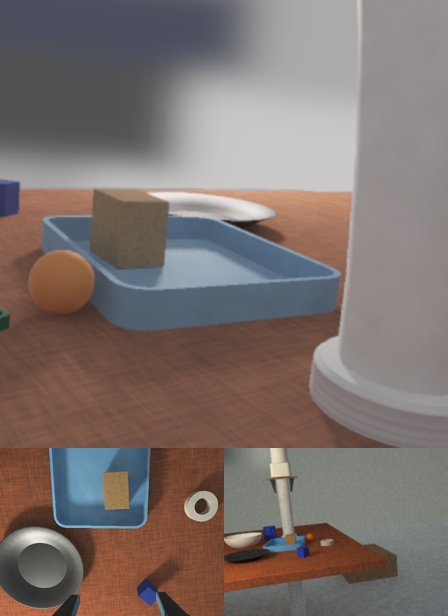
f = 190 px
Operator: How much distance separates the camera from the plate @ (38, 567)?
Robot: The depth is 40.9 cm.
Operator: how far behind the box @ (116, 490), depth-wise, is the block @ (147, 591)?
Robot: My estimate is 6.8 cm.
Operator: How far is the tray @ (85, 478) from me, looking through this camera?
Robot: Looks like 36.3 cm.
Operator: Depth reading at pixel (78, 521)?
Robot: 38.4 cm or so.
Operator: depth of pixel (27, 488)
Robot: Estimated at 37.4 cm.
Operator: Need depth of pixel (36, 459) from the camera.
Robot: Somewhere near 36.1 cm.
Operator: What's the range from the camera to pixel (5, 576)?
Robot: 40.3 cm from the camera.
